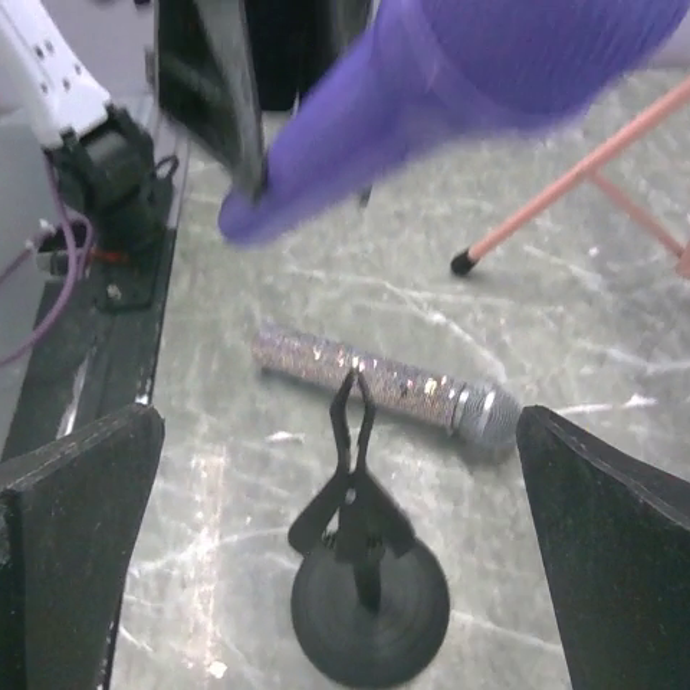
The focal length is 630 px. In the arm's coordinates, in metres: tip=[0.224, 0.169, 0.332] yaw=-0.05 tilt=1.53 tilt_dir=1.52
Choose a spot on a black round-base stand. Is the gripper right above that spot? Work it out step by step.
Black round-base stand: at (371, 646)
Where the gripper would land: (378, 679)
Offset right in the picture: about -0.004 m
Offset up in the picture: about 0.018 m
Picture right, in the arm's axes = (cos(yaw), sin(yaw)) = (cos(-0.05), sin(-0.05)) = (0.999, -0.050)
Picture up, in the arm's axes = (-sin(yaw), cos(yaw)) = (0.050, 0.999)
Move = offset right * picture right + offset up * picture up = -0.004 * (0.999, -0.050) + 0.018 * (0.050, 0.999) = (-0.003, 0.018) m
New position = tip + move = (0.224, 0.169) + (-0.003, 0.018) = (0.221, 0.187) m
Distance to move = sqrt((-0.003)^2 + 0.018^2) = 0.018 m
Lined up (within 0.02 m)? 0.018 < 0.02, so yes
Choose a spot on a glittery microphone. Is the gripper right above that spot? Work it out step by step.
Glittery microphone: at (472, 410)
Where the gripper would land: (378, 679)
Offset right in the picture: about 0.076 m
Offset up in the picture: about 0.176 m
Picture right, in the arm's axes = (cos(yaw), sin(yaw)) = (cos(-0.05), sin(-0.05)) = (0.999, -0.050)
Picture up, in the arm's axes = (-sin(yaw), cos(yaw)) = (0.050, 0.999)
Move = offset right * picture right + offset up * picture up = 0.076 * (0.999, -0.050) + 0.176 * (0.050, 0.999) = (0.085, 0.172) m
New position = tip + move = (0.224, 0.169) + (0.085, 0.172) = (0.309, 0.341) m
Distance to move = sqrt(0.085^2 + 0.172^2) = 0.192 m
Lined up (within 0.02 m)? 0.192 >= 0.02, so no
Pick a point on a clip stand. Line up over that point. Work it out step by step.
Clip stand: at (371, 588)
Where the gripper would land: (378, 679)
Offset right in the picture: about -0.002 m
Offset up in the picture: about 0.048 m
Picture right, in the arm's axes = (cos(yaw), sin(yaw)) = (cos(-0.05), sin(-0.05)) = (0.999, -0.050)
Picture up, in the arm's axes = (-sin(yaw), cos(yaw)) = (0.050, 0.999)
Move = offset right * picture right + offset up * picture up = -0.002 * (0.999, -0.050) + 0.048 * (0.050, 0.999) = (0.000, 0.048) m
New position = tip + move = (0.224, 0.169) + (0.000, 0.048) = (0.224, 0.217) m
Distance to move = sqrt(0.000^2 + 0.048^2) = 0.048 m
Lined up already (within 0.02 m)? 0.048 >= 0.02, so no
